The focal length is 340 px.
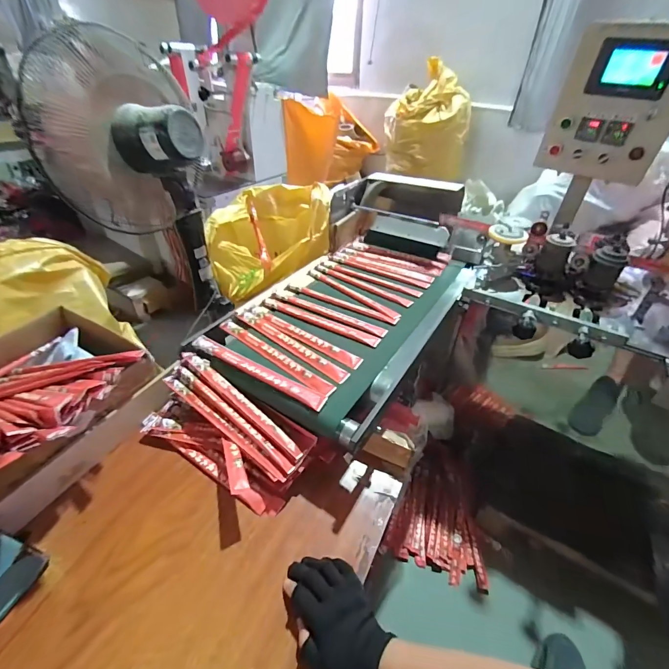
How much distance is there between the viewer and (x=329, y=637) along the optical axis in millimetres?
438

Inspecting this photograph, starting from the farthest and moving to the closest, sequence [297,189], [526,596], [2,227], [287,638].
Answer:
1. [2,227]
2. [297,189]
3. [526,596]
4. [287,638]

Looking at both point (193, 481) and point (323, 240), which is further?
point (323, 240)

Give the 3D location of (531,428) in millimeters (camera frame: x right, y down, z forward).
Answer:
(629, 300, 1091)

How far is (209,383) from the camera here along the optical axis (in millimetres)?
648

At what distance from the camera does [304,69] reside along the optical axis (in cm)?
214.5

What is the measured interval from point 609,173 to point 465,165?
125.7cm

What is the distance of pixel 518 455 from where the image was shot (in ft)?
3.597

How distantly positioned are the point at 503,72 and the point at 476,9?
328mm

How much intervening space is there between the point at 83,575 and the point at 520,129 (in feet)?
7.597

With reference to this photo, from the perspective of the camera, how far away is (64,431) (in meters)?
0.461

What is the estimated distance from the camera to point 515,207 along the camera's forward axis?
172.8 centimetres

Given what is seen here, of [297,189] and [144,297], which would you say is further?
[144,297]

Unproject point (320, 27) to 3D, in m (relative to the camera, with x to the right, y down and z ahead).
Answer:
(-0.082, -1.804, 2.011)

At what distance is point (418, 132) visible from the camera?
172.3cm

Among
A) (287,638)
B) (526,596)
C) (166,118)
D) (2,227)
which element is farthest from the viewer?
(2,227)

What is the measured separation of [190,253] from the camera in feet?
2.746

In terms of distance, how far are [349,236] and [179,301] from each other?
1.112 m

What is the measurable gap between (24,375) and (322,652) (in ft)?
2.285

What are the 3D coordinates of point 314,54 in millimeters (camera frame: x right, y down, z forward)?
(-124, -1717, 2098)

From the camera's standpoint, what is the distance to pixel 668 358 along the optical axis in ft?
2.259

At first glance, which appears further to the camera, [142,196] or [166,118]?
[142,196]

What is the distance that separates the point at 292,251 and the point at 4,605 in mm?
837
